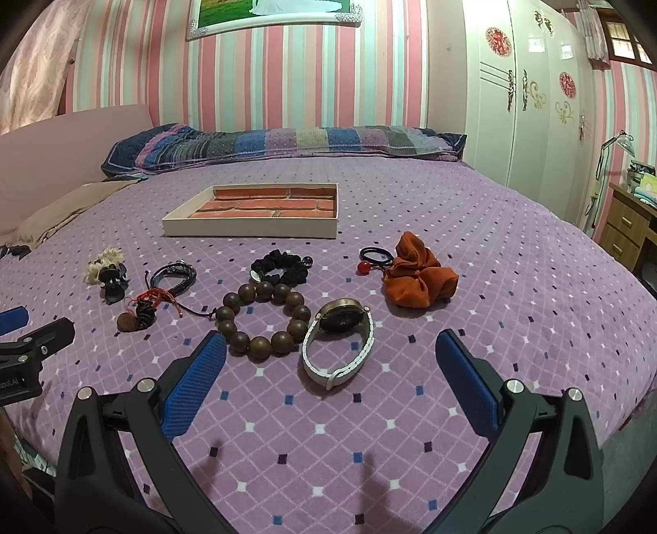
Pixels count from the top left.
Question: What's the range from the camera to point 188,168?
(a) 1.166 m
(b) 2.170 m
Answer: a

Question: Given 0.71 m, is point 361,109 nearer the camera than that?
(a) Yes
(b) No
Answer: b

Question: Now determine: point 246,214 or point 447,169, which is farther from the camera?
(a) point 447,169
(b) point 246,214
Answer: a

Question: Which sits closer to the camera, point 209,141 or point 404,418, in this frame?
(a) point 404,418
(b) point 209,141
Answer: a

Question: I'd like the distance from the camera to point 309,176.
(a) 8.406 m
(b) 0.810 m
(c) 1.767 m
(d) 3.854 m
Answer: b

